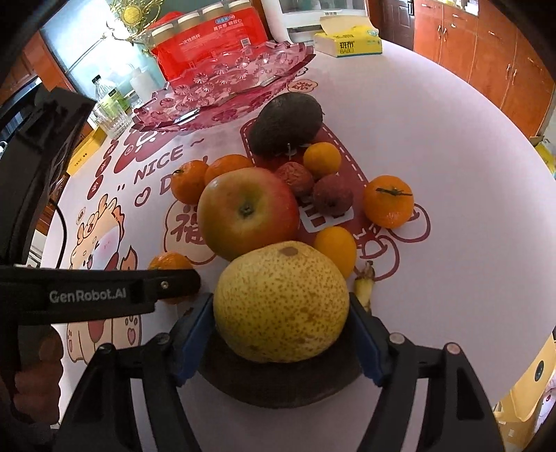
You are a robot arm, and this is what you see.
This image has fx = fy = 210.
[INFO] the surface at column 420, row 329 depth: 11.4 centimetres
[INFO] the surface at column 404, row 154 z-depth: 17.6 centimetres
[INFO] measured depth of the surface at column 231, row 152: 22.5 centimetres
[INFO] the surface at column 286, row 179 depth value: 15.5 centimetres
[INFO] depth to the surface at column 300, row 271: 8.4 centimetres
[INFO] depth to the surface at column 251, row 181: 12.2 centimetres
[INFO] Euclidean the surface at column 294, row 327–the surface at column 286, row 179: 11.2 centimetres
